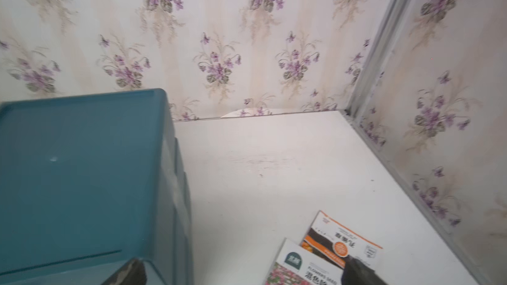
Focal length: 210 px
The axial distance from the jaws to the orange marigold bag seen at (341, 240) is 0.20 m.
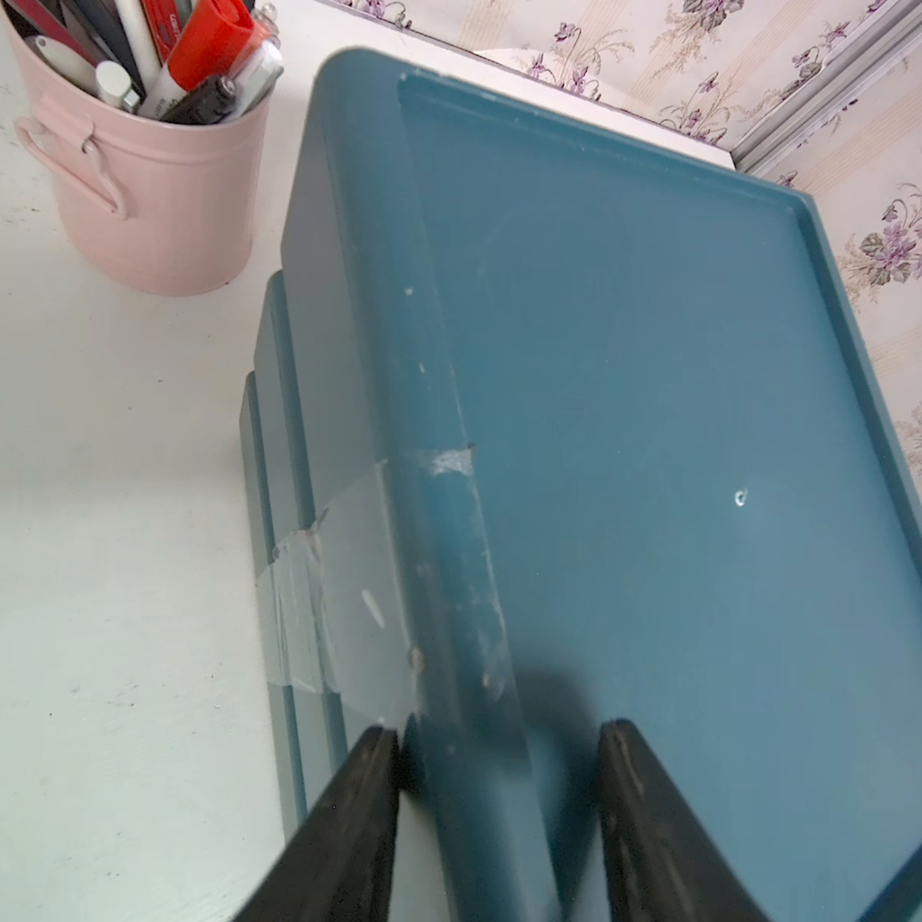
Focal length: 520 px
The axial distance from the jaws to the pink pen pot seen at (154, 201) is 0.18 m.
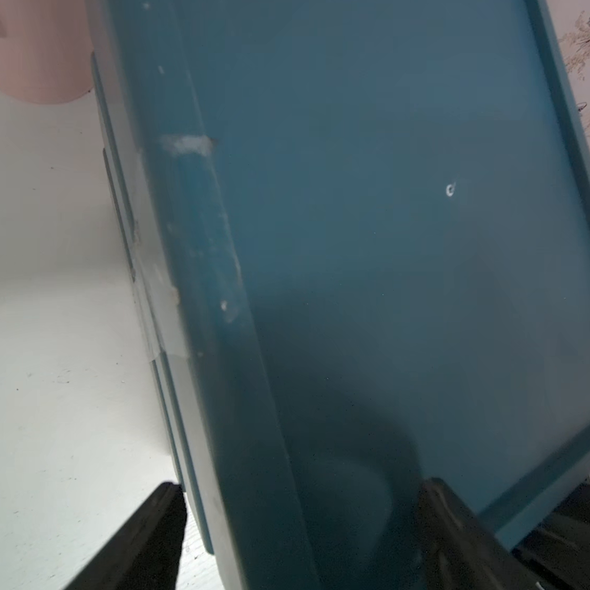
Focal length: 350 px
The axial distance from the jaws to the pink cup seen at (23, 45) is 0.20 m.
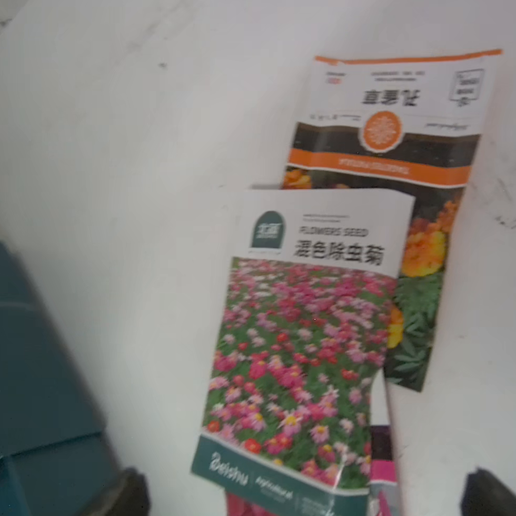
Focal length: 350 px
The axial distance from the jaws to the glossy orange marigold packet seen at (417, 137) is 0.15 m.
